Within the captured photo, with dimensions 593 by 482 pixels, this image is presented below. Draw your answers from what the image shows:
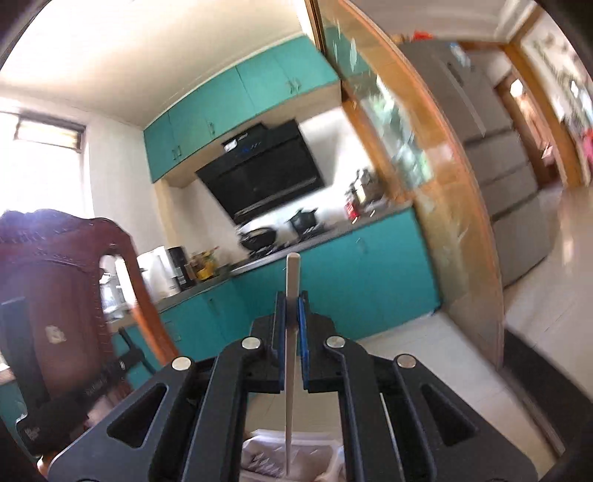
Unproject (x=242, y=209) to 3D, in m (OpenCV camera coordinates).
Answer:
(-0.440, -0.270, 1.930)

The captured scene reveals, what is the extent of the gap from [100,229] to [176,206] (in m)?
1.805

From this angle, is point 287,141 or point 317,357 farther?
point 287,141

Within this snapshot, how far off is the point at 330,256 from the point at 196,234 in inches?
53.53

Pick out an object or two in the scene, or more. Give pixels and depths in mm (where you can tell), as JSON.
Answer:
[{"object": "pale chopstick", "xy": [290, 352]}, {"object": "tiled floor", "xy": [440, 352], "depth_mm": 910}]

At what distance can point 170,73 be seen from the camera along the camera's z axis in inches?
50.68

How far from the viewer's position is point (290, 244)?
1.613 metres

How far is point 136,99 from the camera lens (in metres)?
1.341

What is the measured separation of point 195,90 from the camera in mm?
1587

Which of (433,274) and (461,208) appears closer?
(461,208)

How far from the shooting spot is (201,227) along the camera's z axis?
2.110 m

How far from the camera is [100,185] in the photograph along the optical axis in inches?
46.52

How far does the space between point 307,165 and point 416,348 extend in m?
1.494

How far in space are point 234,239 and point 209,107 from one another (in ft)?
3.950

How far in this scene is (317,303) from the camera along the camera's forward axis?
1.427 m

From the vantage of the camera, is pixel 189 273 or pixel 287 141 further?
pixel 287 141

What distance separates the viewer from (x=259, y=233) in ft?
5.345

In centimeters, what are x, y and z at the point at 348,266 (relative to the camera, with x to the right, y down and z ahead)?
(34.0, 15.8, 136.5)
